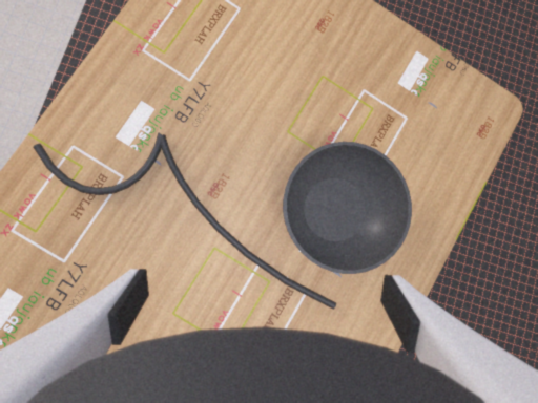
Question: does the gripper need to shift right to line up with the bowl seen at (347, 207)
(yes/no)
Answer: Yes

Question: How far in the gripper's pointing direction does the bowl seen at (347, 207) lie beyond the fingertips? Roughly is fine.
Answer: 203 millimeters

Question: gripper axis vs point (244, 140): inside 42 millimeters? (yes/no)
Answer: Yes

